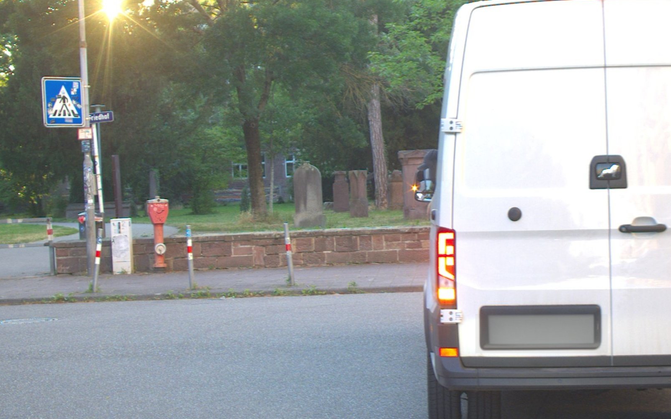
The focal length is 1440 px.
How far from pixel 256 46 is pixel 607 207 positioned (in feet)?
105

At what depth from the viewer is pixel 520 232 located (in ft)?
25.2

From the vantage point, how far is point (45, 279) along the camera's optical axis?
2443 cm

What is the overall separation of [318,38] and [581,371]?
109ft

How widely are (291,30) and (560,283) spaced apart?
31.8 m

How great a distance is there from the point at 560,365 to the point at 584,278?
1.58 ft

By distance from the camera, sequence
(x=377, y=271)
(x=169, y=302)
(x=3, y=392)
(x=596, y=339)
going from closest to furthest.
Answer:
1. (x=596, y=339)
2. (x=3, y=392)
3. (x=169, y=302)
4. (x=377, y=271)

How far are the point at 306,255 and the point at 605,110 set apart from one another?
55.2ft

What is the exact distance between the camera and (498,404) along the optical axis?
338 inches

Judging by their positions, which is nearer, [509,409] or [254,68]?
[509,409]

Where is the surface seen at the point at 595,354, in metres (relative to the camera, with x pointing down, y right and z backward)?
(0.77, 1.39, -7.69)

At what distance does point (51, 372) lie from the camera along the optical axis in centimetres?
1256

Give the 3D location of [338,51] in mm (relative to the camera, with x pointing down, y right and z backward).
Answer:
(-4329, 88, -39554)

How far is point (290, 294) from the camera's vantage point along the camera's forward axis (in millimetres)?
20987

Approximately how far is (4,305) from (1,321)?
310 cm

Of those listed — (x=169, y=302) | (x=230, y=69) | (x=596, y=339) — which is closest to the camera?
(x=596, y=339)

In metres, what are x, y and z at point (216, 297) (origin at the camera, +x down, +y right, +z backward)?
(1.29, -1.74, -21.09)

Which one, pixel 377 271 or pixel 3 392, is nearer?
pixel 3 392

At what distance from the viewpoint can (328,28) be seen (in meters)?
38.7

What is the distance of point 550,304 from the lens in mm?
7688

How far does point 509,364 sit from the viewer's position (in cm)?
774

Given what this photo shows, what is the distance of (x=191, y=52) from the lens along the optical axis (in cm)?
4101
